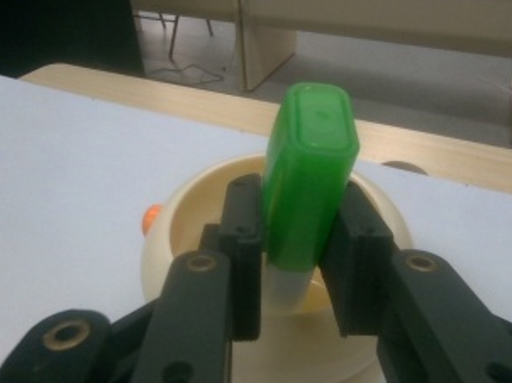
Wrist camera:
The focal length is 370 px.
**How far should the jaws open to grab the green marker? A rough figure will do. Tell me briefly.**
roughly 2 cm

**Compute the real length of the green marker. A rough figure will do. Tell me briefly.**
It comes to about 6 cm.

